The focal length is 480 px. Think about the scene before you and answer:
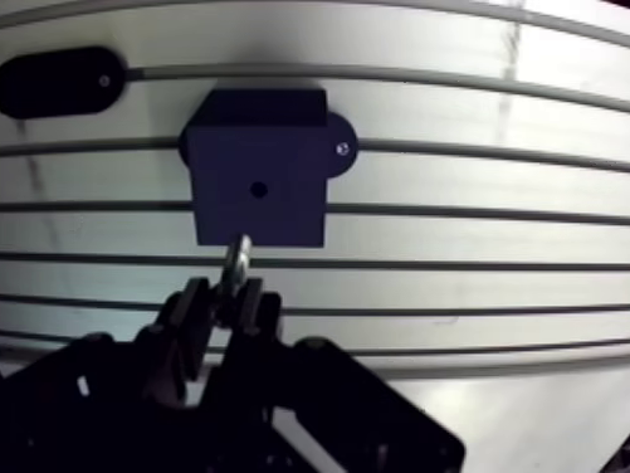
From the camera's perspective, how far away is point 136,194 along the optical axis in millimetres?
338

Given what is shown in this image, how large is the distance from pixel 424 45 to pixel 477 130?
0.071 m

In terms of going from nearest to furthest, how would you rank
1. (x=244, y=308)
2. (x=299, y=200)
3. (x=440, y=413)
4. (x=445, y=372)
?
(x=244, y=308)
(x=299, y=200)
(x=445, y=372)
(x=440, y=413)

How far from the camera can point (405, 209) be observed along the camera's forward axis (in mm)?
354

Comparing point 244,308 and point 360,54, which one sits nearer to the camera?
point 244,308

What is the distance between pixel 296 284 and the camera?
0.387 m

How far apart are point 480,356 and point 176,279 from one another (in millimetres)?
293

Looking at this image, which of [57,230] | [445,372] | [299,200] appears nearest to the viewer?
[299,200]

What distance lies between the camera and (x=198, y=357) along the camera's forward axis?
0.149m

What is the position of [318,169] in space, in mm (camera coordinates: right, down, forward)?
(2, -35, 253)

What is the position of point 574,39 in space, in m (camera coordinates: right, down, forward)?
(0.176, -0.135, 0.274)

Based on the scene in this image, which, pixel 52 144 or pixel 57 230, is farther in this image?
pixel 57 230

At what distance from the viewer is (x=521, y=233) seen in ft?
1.188

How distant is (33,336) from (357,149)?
369 millimetres

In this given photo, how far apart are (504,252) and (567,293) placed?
9.1 centimetres

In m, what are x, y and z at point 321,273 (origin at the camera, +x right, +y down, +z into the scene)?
(0.005, 0.029, 0.380)

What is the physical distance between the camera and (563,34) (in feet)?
0.896

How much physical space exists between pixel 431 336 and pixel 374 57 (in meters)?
0.253

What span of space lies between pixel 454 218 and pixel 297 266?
0.417 ft

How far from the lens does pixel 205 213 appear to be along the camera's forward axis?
26.5 cm

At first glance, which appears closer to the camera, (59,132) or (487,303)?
(59,132)

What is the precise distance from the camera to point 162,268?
1.225 feet

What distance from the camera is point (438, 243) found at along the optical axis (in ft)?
1.199
